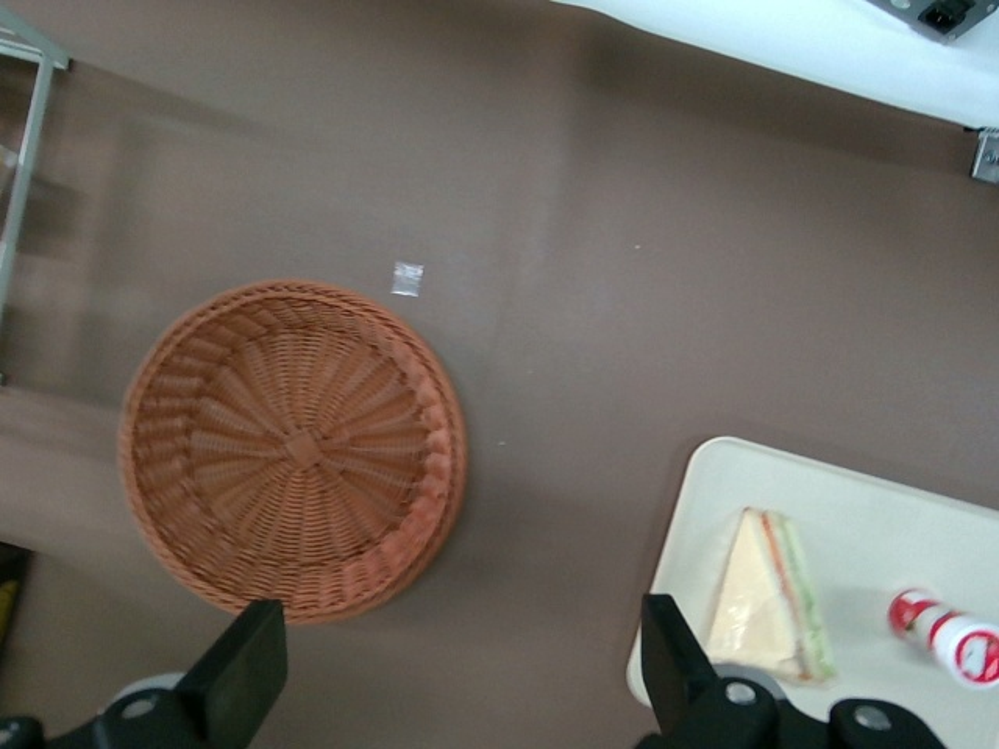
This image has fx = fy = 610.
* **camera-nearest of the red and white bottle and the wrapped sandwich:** the red and white bottle
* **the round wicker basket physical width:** 29.5 cm
